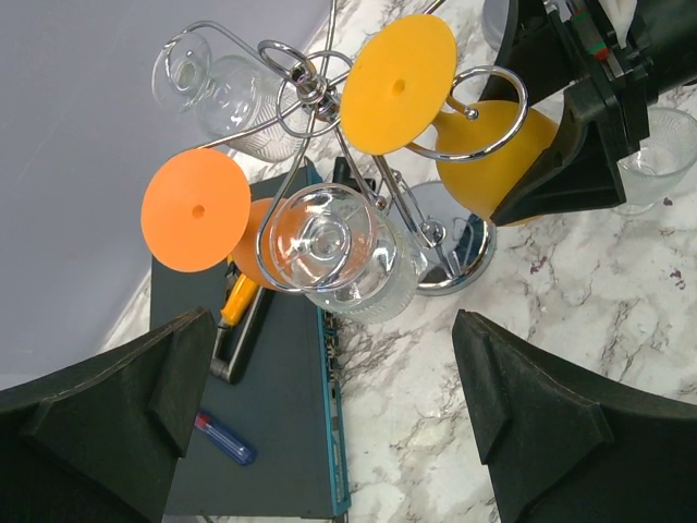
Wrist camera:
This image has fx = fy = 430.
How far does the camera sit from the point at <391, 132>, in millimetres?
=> I'd estimate 220 mm.
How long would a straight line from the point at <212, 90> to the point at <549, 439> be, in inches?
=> Roughly 11.9 in in a straight line.
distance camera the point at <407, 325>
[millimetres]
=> About 535 mm from the camera.
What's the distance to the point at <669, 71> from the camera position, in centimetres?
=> I'd estimate 21.5 cm.
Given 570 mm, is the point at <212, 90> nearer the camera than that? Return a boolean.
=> True
